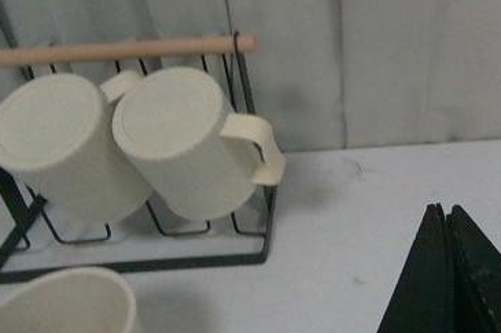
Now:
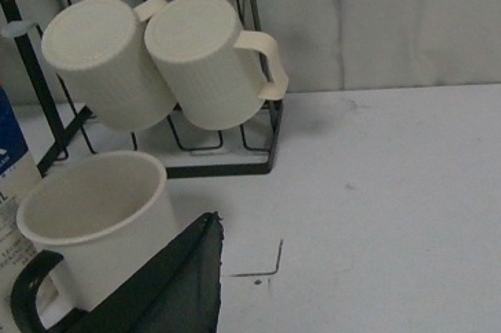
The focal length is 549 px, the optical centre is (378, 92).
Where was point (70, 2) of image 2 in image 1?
[27, 74]
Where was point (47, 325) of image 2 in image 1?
out of view
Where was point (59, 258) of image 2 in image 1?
out of view
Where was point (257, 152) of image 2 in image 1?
[250, 236]
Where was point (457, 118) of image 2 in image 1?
[476, 185]
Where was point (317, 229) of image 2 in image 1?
out of view
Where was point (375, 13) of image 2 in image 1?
[382, 68]
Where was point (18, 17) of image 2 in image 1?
out of view
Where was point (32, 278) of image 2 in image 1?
out of view
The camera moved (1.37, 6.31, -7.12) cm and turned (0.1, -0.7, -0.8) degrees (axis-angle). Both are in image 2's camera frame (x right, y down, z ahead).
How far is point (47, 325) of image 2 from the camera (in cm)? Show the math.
Same point in image 1: out of view, so can't triangulate
Estimated depth ≈ 38.3 cm
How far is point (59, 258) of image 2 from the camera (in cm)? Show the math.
Same point in image 1: out of view, so can't triangulate
Estimated depth ≈ 33.6 cm
